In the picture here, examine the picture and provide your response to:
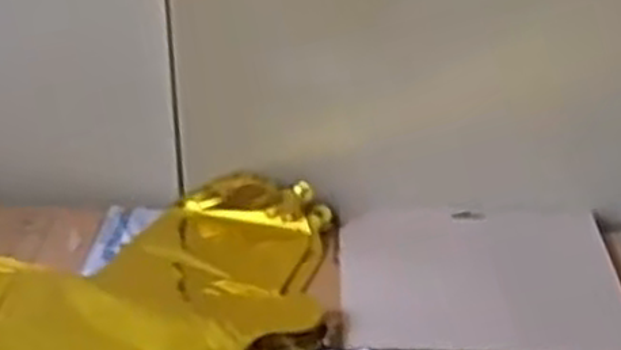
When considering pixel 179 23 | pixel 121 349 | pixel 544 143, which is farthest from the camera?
pixel 544 143

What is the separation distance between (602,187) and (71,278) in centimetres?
41.8

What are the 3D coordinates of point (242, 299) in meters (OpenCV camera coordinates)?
(-0.048, 0.086, 0.674)

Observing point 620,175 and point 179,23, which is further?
point 620,175

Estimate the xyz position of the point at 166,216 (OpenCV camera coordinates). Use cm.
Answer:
(-11.7, 3.4, 78.4)

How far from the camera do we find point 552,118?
774mm

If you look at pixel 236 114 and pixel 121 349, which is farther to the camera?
pixel 236 114

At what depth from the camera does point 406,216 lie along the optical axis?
78.3 centimetres

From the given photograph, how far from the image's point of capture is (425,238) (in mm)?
777

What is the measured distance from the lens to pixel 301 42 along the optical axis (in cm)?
73.1

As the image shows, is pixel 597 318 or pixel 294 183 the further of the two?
pixel 294 183

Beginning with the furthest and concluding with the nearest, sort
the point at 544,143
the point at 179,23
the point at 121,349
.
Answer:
the point at 544,143, the point at 179,23, the point at 121,349

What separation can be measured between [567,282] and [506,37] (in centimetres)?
19.0

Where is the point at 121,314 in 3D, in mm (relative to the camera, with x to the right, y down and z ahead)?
(-131, 96, 668)

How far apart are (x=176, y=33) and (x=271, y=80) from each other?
8.2 centimetres

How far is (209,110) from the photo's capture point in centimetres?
74.3

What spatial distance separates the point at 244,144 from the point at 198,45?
0.295 feet

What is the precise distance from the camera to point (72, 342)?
0.646 meters

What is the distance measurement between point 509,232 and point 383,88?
151mm

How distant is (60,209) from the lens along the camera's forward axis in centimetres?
79.2

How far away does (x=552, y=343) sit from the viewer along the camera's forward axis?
2.198ft

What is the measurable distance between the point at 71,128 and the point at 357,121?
0.230m

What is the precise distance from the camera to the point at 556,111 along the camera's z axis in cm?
77.3
